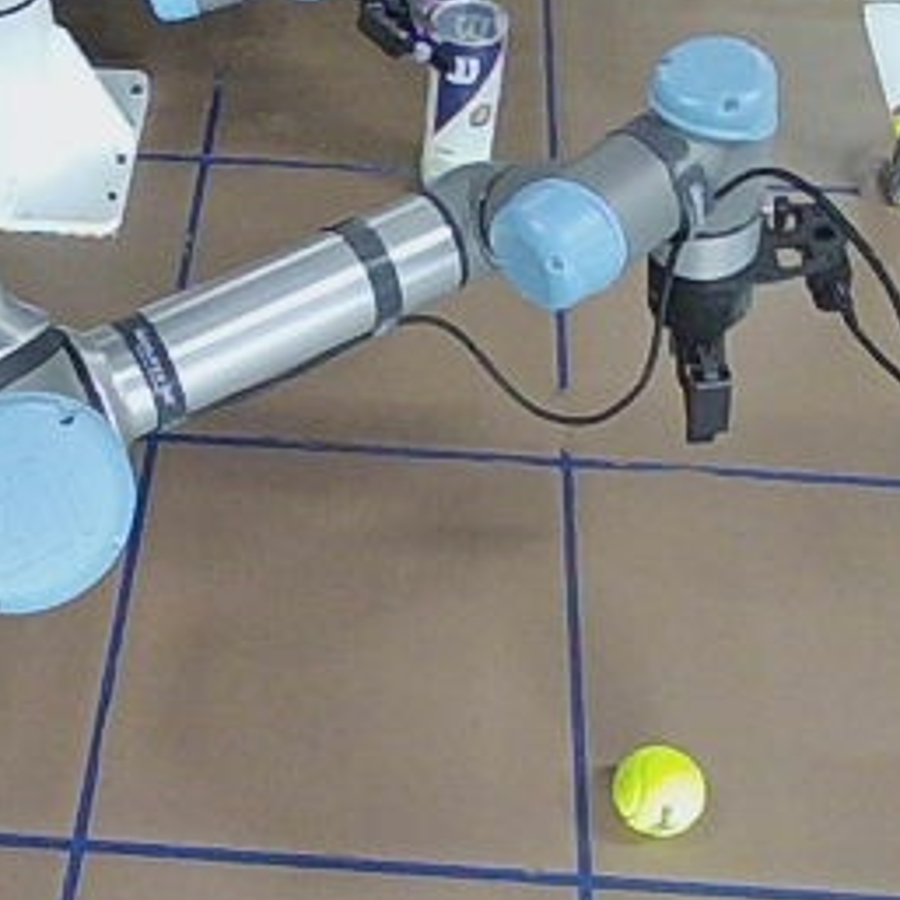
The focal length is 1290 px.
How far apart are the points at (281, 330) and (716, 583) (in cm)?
53.1
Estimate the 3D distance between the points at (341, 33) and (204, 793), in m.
0.998
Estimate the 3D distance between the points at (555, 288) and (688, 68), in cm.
15.7
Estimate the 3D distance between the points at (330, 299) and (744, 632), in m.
0.525
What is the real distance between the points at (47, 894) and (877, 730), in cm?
68.9
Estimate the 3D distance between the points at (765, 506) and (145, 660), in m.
0.589
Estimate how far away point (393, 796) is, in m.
1.044
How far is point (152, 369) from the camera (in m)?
0.809
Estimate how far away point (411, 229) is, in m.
0.864
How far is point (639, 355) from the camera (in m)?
1.314
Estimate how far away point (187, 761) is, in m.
1.062
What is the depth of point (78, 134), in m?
1.432
